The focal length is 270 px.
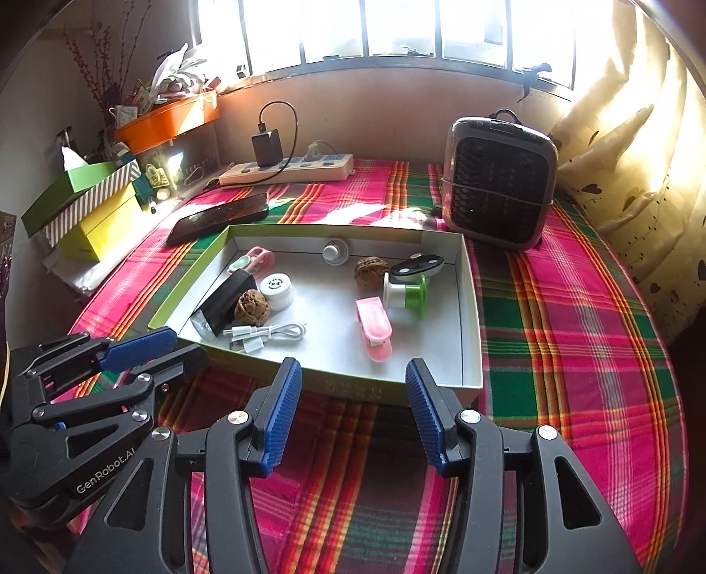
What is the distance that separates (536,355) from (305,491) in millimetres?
188

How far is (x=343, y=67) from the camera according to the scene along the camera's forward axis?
0.397 meters

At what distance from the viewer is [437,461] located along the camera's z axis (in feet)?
0.222

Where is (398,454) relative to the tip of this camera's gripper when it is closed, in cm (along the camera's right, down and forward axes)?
(2.7, 5.6, 1.0)

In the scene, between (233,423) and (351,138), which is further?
(351,138)

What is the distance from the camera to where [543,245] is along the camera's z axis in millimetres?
271

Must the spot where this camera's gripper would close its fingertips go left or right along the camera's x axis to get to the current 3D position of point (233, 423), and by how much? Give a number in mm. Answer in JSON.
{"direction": "left", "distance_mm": 38}

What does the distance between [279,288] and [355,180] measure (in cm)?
28.1

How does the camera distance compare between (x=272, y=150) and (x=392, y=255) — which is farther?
(x=272, y=150)

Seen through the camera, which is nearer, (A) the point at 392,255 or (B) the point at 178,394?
(B) the point at 178,394

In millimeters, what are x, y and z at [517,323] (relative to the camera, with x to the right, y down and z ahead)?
(139, 23, 196)

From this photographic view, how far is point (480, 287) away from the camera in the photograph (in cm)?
22.8

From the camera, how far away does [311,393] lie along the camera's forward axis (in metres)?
0.171

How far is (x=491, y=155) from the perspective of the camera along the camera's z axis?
0.670 feet

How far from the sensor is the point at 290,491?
0.126m

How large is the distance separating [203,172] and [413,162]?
0.491 metres

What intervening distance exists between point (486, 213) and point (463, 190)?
0.107ft

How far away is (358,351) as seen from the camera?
0.630 feet

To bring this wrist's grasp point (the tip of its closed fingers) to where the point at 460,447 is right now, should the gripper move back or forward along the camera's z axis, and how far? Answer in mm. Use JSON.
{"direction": "back", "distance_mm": 61}

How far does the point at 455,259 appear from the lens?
242 mm

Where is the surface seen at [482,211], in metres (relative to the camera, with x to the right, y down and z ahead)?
(0.133, -0.086, 0.242)

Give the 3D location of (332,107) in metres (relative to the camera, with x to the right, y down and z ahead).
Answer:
(-0.039, -0.391, 0.466)

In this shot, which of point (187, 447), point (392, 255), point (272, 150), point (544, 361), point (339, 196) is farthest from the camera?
point (272, 150)

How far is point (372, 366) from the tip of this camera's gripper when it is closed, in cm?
5.5

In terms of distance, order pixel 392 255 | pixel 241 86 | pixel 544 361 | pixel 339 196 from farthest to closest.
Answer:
pixel 241 86, pixel 339 196, pixel 392 255, pixel 544 361

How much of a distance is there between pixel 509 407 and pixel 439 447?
11.7cm

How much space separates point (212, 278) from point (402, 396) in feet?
0.707
